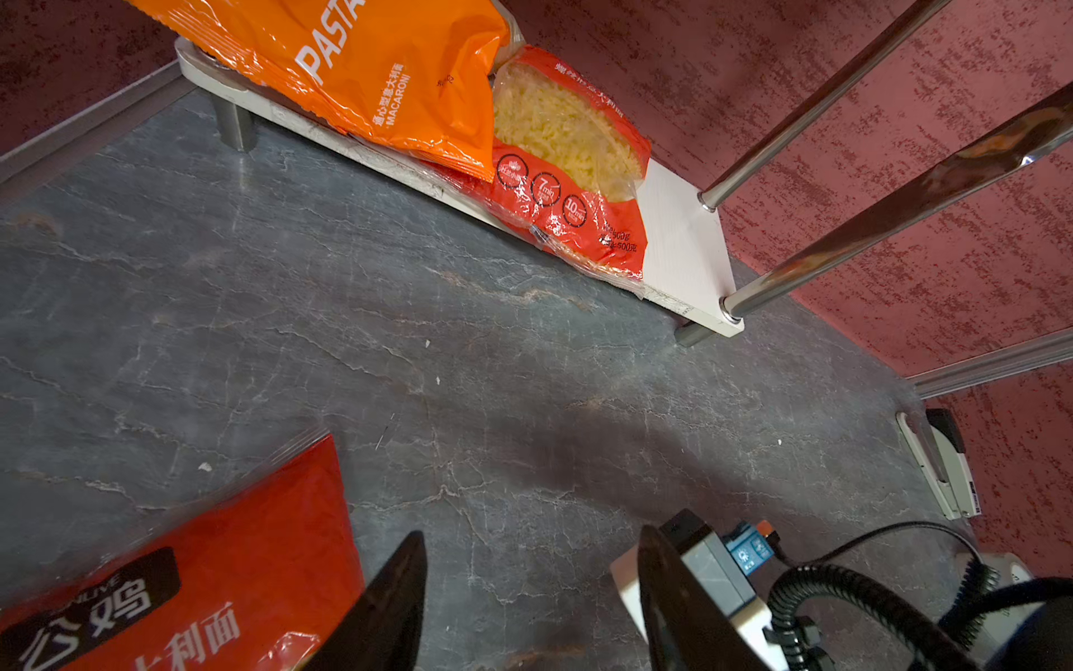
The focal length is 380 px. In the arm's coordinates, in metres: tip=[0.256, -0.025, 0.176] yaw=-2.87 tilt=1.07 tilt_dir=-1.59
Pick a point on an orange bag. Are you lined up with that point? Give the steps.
Orange bag: pixel (385, 66)
Where the gripper would land, going straight down: (395, 564)
Gap right in the image ≈ -0.070 m
Gap up in the image ≈ 0.256 m
Image right, in the arm's axes = (cos(yaw), sin(yaw)) = (cos(-2.87), sin(-2.87)) = (-0.963, -0.268)
Image up, in the arm's axes = (-sin(yaw), cos(yaw)) = (0.268, -0.963)
Move = gap right × image right + gap up × image up = -0.070 × (-0.963, -0.268) + 0.256 × (0.268, -0.963) = (0.136, -0.228) m
New position = tip + move = (0.256, -0.025) + (0.136, -0.228) = (0.392, -0.253) m
Length of the move = √(0.136² + (-0.228)²) = 0.265 m
Lined up (within 0.02 m)? 0.265 ≥ 0.02, so no
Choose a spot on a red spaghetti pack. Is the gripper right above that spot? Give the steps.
Red spaghetti pack: pixel (232, 592)
Where the gripper would land, going straight down: (395, 564)
Gap right in the image ≈ -0.072 m
Gap up in the image ≈ -0.010 m
Image right, in the arm's axes = (cos(yaw), sin(yaw)) = (cos(-2.87), sin(-2.87)) = (-0.963, -0.268)
Image up, in the arm's axes = (-sin(yaw), cos(yaw)) = (0.268, -0.963)
Move = gap right × image right + gap up × image up = -0.072 × (-0.963, -0.268) + (-0.010) × (0.268, -0.963) = (0.067, 0.029) m
New position = tip + move = (0.256, -0.025) + (0.067, 0.029) = (0.323, 0.004) m
Length of the move = √(0.067² + 0.029²) = 0.073 m
Lined up (within 0.02 m)? 0.073 ≥ 0.02, so no
